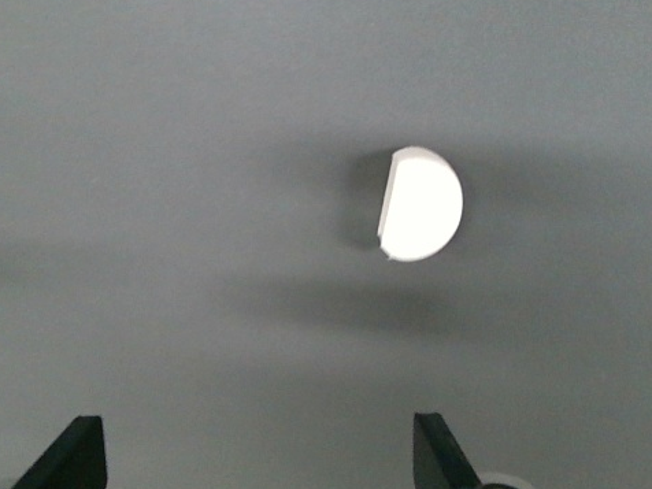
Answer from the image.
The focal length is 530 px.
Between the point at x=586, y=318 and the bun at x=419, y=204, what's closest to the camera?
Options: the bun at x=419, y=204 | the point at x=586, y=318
the bun at x=419, y=204
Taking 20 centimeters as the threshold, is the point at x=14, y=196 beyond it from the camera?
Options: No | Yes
Yes
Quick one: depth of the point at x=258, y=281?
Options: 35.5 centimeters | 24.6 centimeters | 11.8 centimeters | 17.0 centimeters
35.5 centimeters
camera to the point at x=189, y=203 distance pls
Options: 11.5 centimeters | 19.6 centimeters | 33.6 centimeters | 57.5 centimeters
33.6 centimeters
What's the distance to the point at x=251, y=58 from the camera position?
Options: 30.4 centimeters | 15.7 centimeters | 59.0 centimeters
30.4 centimeters
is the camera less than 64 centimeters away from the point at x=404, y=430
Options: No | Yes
Yes
